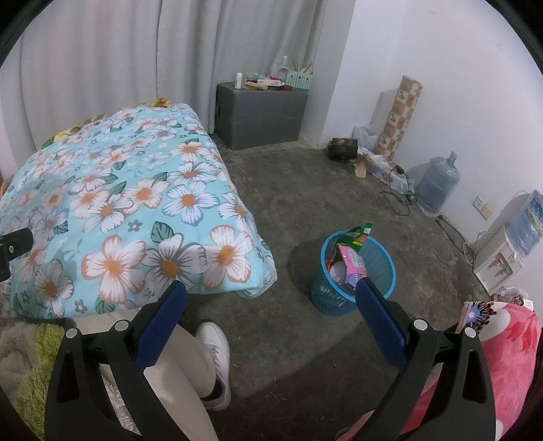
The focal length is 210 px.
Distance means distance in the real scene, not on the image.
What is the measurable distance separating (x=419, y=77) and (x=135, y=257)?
6.336 ft

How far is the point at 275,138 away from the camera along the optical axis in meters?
1.403

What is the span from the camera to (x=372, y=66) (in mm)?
1112

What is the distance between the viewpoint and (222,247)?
0.679 feet

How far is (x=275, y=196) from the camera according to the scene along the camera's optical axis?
103.3cm

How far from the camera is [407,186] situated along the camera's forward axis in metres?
1.224

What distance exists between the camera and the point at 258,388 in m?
0.463

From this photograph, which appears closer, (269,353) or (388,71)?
(269,353)

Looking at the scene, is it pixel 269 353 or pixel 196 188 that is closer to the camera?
pixel 196 188

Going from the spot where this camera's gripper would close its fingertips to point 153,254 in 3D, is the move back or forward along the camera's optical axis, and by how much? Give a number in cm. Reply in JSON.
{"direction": "forward", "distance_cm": 5.1}

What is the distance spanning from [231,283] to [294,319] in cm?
50.9

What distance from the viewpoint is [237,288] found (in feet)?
0.679

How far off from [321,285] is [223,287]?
435mm

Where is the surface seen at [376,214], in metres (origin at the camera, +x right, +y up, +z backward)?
(0.604, 0.054, -1.065)

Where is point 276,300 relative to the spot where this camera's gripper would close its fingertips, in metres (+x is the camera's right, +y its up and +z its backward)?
(0.022, -0.220, -0.541)

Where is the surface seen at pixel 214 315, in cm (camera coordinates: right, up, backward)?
(-17.3, -28.9, -60.1)

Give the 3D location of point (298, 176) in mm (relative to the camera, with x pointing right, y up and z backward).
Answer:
(173, 277, -1190)

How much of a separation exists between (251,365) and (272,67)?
1.724 metres

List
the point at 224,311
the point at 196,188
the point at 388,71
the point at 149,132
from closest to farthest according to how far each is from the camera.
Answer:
1. the point at 196,188
2. the point at 149,132
3. the point at 224,311
4. the point at 388,71

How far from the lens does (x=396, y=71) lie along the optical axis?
1.144 m

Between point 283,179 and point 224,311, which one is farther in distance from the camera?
point 283,179

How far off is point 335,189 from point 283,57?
98.3cm

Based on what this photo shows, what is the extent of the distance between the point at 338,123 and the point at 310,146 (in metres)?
0.301

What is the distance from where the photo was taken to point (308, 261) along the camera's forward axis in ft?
2.613

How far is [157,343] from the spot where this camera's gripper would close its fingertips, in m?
0.078

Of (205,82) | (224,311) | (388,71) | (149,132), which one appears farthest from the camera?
(388,71)

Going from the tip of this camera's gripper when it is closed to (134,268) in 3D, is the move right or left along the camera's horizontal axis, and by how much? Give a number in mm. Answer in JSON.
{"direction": "left", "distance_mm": 129}
